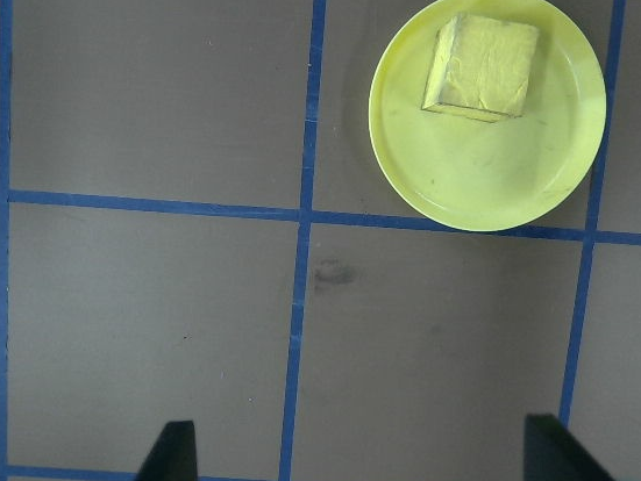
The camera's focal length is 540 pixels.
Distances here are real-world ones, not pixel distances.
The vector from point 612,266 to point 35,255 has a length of 47.8 cm.
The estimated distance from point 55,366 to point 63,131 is 19.5 cm.
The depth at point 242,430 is 46.5 cm.
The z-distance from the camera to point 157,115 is 42.3 cm.
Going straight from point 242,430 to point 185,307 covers 11.8 cm.
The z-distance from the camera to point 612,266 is 45.3 cm.
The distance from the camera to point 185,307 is 44.7 cm.
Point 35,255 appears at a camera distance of 43.7 cm.
